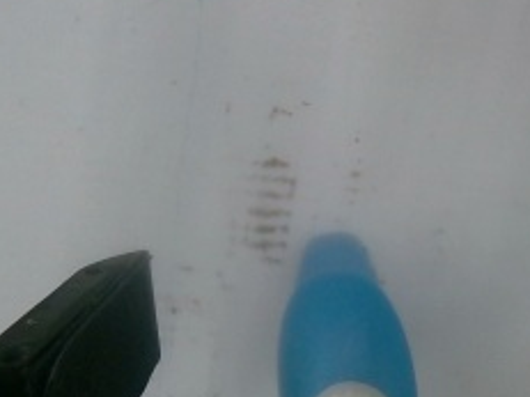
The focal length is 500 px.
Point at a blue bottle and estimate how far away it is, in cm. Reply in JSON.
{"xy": [345, 361], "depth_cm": 18.3}
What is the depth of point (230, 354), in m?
0.353
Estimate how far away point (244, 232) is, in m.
0.341
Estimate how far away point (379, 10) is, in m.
0.319
